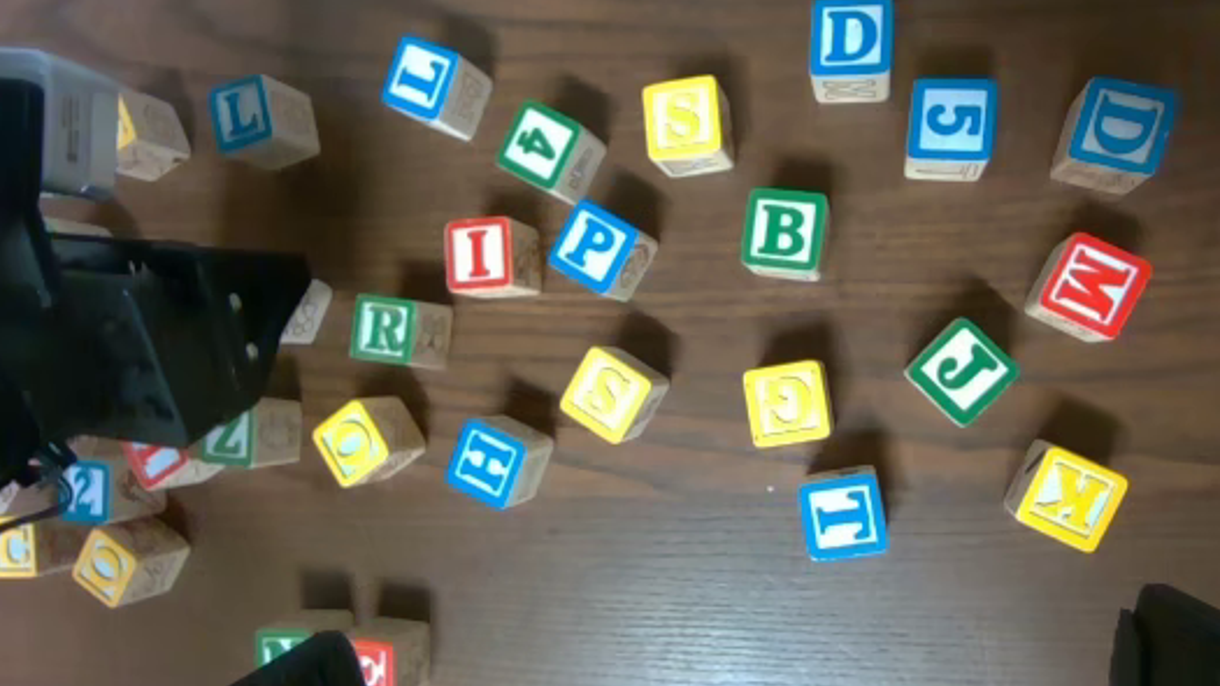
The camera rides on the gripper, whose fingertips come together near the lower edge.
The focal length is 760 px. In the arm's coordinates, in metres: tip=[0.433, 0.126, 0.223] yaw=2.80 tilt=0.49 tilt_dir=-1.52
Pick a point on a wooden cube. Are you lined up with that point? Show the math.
Wooden cube: at (135, 552)
Spot straight below the gripper: (826, 501)
Gap right in the picture ≈ -0.332 m
Gap up in the picture ≈ -0.034 m
Picture right, in the arm's axes = (cos(yaw), sin(yaw)) = (cos(2.80), sin(2.80)) = (-0.942, 0.335)
Picture up, in the arm's axes = (-sin(yaw), cos(yaw)) = (-0.335, -0.942)
Move = gap right × picture right + gap up × picture up = -0.332 × (-0.942, 0.335) + (-0.034) × (-0.335, -0.942) = (0.324, -0.079) m
Target = tip + move = (0.433, 0.126) + (0.324, -0.079) = (0.757, 0.047) m
Distance to move = √(0.324² + (-0.079)²) = 0.333 m
Lined up (within 0.02 m)? 0.333 ≥ 0.02, so no
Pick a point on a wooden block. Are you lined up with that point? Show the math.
Wooden block: at (259, 108)
Spot straight below the gripper: (826, 501)
Gap right in the picture ≈ -0.253 m
Gap up in the picture ≈ 0.171 m
Picture right, in the arm's axes = (cos(yaw), sin(yaw)) = (cos(2.80), sin(2.80)) = (-0.942, 0.335)
Picture up, in the arm's axes = (-sin(yaw), cos(yaw)) = (-0.335, -0.942)
Move = gap right × picture right + gap up × picture up = -0.253 × (-0.942, 0.335) + 0.171 × (-0.335, -0.942) = (0.181, -0.246) m
Target = tip + move = (0.433, 0.126) + (0.181, -0.246) = (0.614, -0.120) m
Distance to move = √(0.181² + (-0.246)²) = 0.305 m
Lined up (within 0.02 m)? 0.305 ≥ 0.02, so no
